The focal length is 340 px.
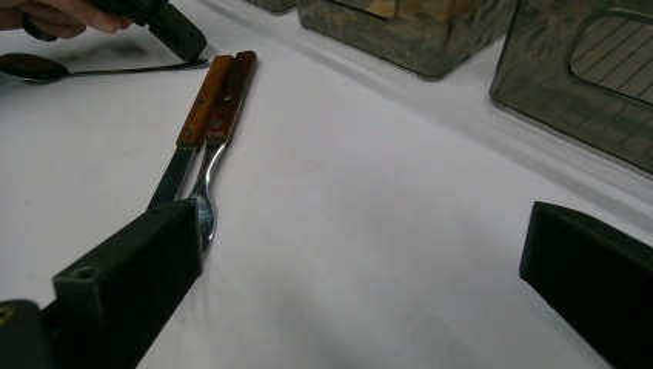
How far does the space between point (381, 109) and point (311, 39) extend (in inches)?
4.41

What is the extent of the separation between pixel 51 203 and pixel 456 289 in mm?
222

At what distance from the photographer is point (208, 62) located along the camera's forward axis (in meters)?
0.276

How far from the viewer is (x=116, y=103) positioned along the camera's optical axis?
0.836 ft

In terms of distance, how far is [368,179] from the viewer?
173 mm

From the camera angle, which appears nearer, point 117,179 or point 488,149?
point 488,149

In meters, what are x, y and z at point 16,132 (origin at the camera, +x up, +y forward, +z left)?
(0.038, 0.247, 0.230)

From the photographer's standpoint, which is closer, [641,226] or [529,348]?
[529,348]

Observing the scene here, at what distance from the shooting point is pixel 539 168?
0.535 ft

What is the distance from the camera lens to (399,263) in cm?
14.1

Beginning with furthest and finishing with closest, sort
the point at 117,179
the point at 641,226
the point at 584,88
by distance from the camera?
the point at 117,179 → the point at 584,88 → the point at 641,226

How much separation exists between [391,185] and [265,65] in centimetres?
15.3

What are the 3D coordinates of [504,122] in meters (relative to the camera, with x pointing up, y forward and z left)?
(0.035, 0.187, -0.100)

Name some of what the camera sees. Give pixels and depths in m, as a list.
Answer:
- knife (170, 180): 0.184 m
- dark spoon (30, 68): 0.291 m
- fork (208, 208): 0.171 m

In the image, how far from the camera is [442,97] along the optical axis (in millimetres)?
207

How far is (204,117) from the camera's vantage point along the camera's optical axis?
0.688 ft

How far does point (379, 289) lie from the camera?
13.5 cm

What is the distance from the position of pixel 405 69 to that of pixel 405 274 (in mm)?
150
